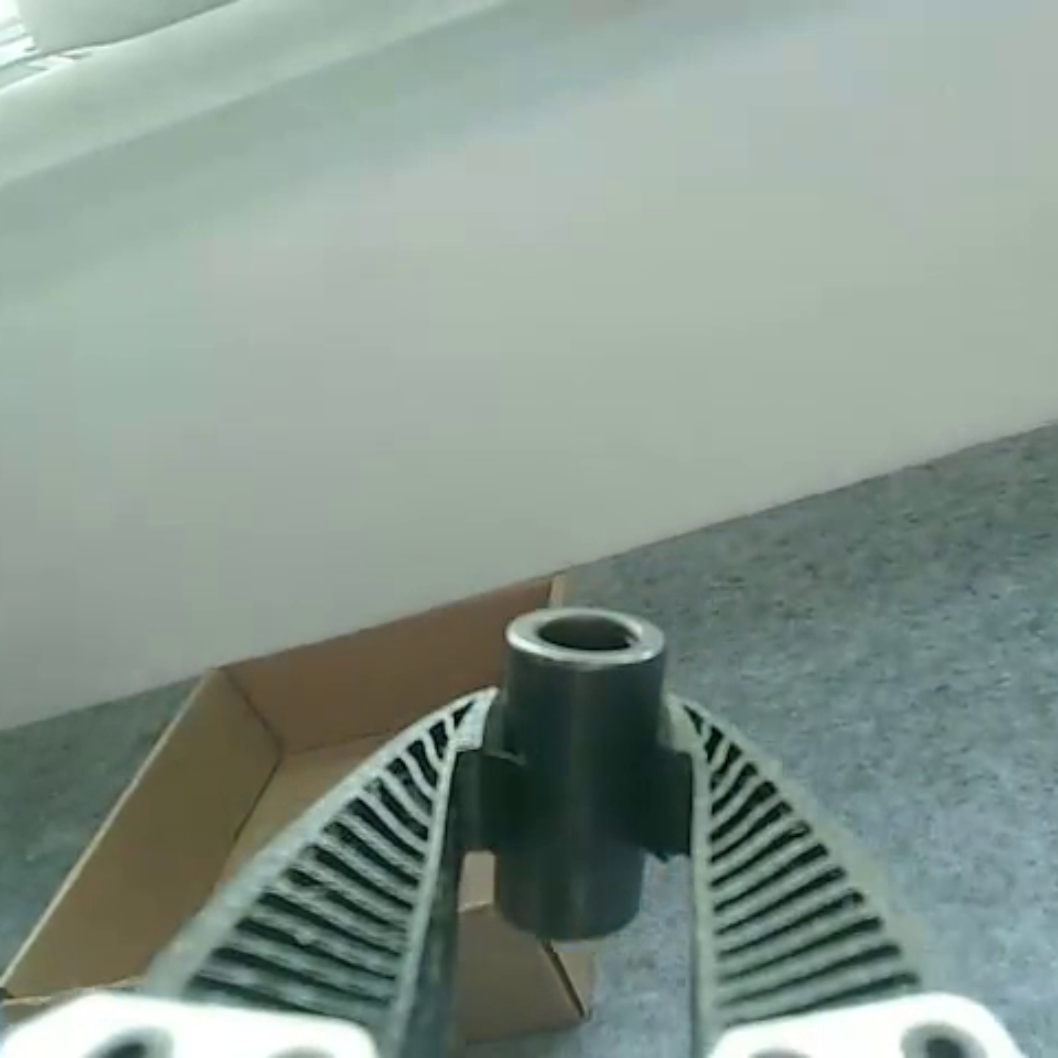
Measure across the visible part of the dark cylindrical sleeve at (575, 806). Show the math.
True span ≈ 3.8 cm
Edges: (569, 936), (586, 611)
Apparent span = sqrt((586 - 569)^2 + (936 - 611)^2) = 325 px
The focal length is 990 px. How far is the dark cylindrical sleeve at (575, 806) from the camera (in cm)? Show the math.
Distance = focal length * true span / apparent span = 990 * 3.8 / 325 = 11.6 cm
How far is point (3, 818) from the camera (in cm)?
45.3
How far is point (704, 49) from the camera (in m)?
0.39
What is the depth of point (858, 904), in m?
0.09
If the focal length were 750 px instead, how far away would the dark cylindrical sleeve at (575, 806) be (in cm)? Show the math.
Distance = focal length * true span / apparent span = 750 * 3.8 / 325 = 8.8 cm
